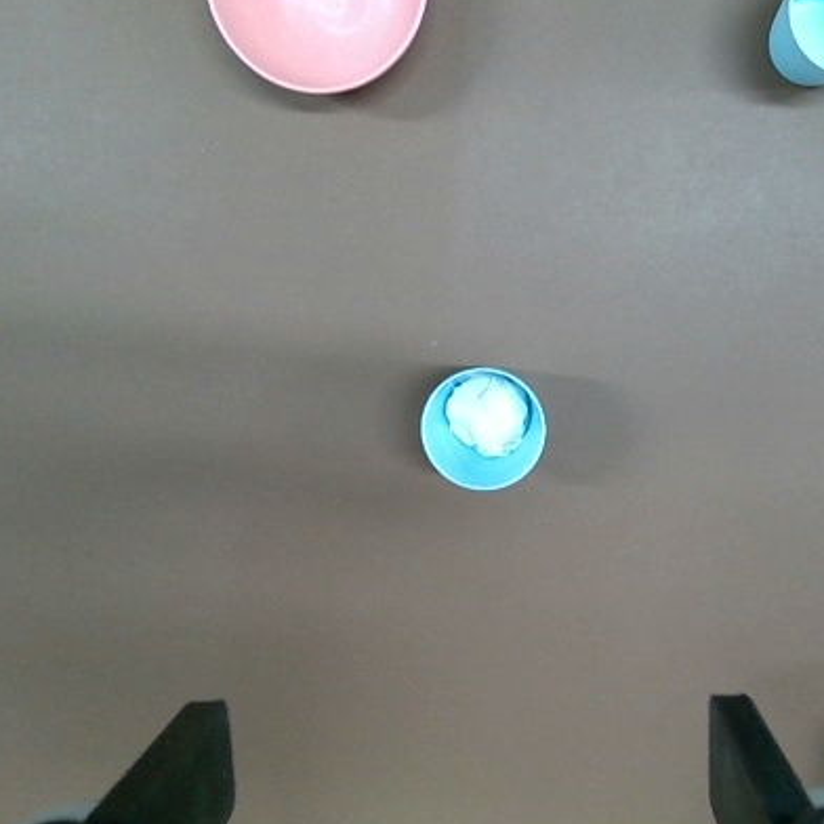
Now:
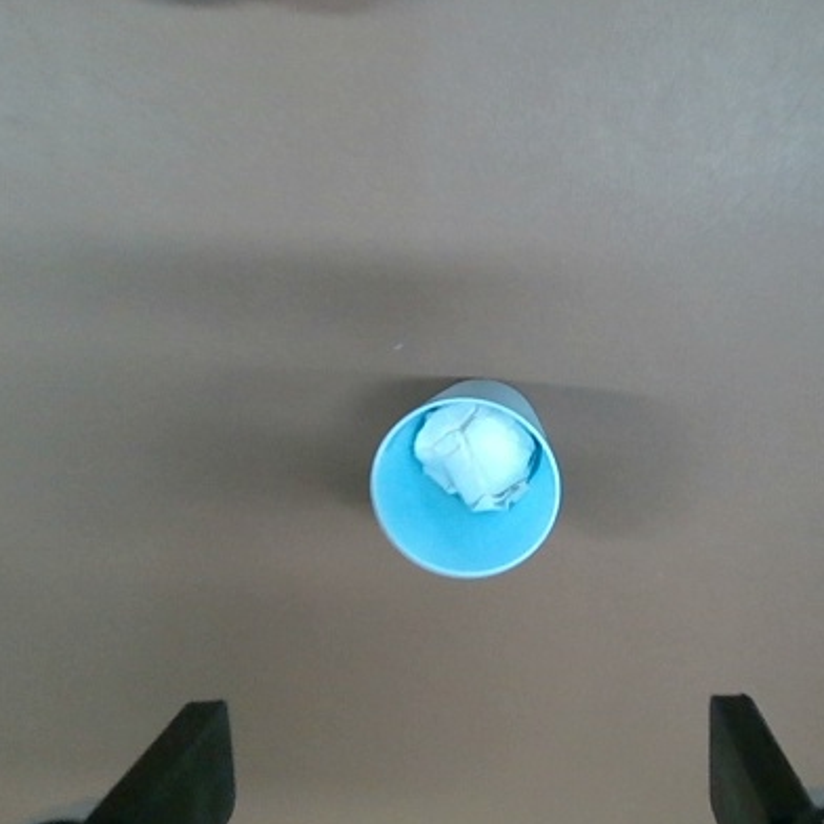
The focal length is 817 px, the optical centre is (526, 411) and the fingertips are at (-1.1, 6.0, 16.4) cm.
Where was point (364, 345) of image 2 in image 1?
[411, 342]
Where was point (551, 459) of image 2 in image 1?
[540, 416]
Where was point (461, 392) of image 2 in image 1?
[478, 371]
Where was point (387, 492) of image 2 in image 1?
[429, 437]
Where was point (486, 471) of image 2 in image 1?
[494, 428]
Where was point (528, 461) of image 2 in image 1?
[523, 421]
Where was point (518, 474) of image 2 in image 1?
[516, 431]
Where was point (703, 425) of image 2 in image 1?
[644, 403]
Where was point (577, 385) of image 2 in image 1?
[556, 373]
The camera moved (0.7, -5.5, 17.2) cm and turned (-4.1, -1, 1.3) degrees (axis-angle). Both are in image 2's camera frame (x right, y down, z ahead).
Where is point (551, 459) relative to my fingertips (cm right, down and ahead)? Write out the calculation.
Match in image 1: (540, 416)
Lens distortion: small
Corrected for the turn = (540, 416) rotated by (4.1, 1, -1.3) degrees = (554, 357)
Parallax in y = 357 − 459 = -102 px
Pixels from centre = 357 − 411 = -54 px
Depth = (focal length × move down − pixels from centre × move ahead) ÷ parallax = (817 × (-5.5) − (-54) × 17.2) ÷ (-102) = (-4493.5 − (-928.8)) ÷ (-102) = -3564.7 ÷ (-102) = 34.9 cm
Right of the camera = (x − centre x) × depth ÷ focal length = (551 − 526) × 34.9 ÷ 817 = 1.1 cm
Down from the camera = (y − centre y) × depth ÷ focal length = (459 − 411) × 34.9 ÷ 817 = 2.1 cm
From the fingertips = (right, down, depth) − fingertips = (1.1, 2.1, 34.9) − (-1.1, 6.0, 16.4) = (2.2, -3.9, 18.5) cm
If I closed now, would that point be between the fingertips? no
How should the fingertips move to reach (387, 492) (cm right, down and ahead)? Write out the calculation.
Match in image 1: (429, 437)
Lens distortion: small
Corrected for the turn = (429, 437) rotated by (4.1, 1, -1.3) degrees = (443, 381)
Parallax in y = 381 − 492 = -111 px
Pixels from centre = 381 − 411 = -30 px
Depth = (focal length × move down − pixels from centre × move ahead) ÷ parallax = (817 × (-5.5) − (-30) × 17.2) ÷ (-111) = (-4493.5 − (-516)) ÷ (-111) = -3977.5 ÷ (-111) = 35.8 cm
Right of the camera = (x − centre x) × depth ÷ focal length = (387 − 526) × 35.8 ÷ 817 = -6.1 cm
Down from the camera = (y − centre y) × depth ÷ focal length = (492 − 411) × 35.8 ÷ 817 = 3.5 cm
From the fingertips = (right, down, depth) − fingertips = (-6.1, 3.5, 35.8) − (-1.1, 6.0, 16.4) = (-5.0, -2.5, 19.4) cm
If I closed now, would that point be between the fingertips? no
